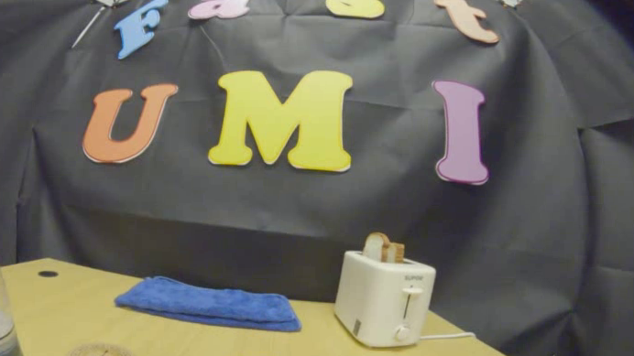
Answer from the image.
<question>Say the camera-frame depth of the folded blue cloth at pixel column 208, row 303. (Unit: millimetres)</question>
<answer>About 490 millimetres from the camera.</answer>
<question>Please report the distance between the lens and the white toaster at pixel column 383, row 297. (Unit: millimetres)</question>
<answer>Its depth is about 438 millimetres.</answer>
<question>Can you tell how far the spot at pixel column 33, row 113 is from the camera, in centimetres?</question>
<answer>About 60.5 centimetres.</answer>
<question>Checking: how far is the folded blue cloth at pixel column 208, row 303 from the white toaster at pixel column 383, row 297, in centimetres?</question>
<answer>Roughly 33.2 centimetres in a straight line.</answer>
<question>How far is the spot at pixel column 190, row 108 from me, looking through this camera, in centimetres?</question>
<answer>Looks like 75.0 centimetres.</answer>
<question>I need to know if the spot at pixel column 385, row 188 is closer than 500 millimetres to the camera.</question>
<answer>No.</answer>
